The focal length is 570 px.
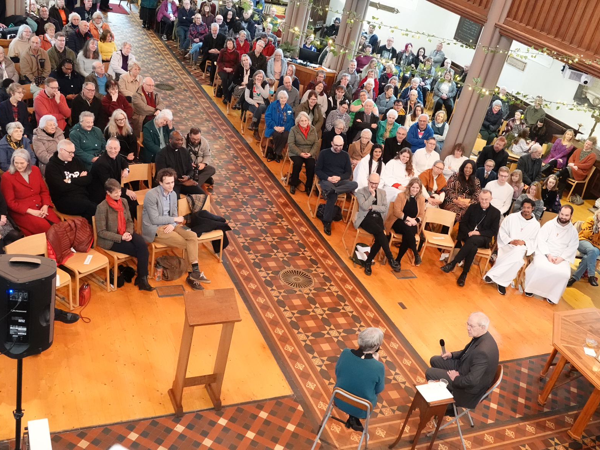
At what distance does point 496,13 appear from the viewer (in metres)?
8.56

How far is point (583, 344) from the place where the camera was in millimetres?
5687

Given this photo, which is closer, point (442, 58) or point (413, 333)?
point (413, 333)

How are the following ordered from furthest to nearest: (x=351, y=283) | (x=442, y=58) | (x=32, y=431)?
1. (x=442, y=58)
2. (x=351, y=283)
3. (x=32, y=431)

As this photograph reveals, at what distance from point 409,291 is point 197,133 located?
11.0 ft

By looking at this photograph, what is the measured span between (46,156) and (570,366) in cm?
641

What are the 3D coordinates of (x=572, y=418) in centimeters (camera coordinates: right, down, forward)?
(272, 193, 566)

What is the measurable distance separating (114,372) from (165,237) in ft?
5.43

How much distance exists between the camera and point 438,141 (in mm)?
9653

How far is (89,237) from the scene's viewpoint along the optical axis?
5670mm

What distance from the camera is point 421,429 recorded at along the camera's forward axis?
4.49 metres

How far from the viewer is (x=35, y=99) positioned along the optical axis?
734 centimetres

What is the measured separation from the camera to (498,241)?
769cm

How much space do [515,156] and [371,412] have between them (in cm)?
794

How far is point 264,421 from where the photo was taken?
4.81m

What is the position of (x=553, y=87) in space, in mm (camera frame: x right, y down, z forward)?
(5696, -3095, 12734)

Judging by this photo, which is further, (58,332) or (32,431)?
(58,332)

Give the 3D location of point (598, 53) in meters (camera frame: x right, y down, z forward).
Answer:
(3.82, -2.19, 7.27)

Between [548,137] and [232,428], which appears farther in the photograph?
[548,137]

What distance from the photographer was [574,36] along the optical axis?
24.8 feet

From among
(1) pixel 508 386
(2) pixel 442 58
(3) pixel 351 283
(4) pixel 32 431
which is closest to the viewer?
(4) pixel 32 431

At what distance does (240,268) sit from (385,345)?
75.2 inches

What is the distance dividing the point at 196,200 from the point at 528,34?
5.34 metres
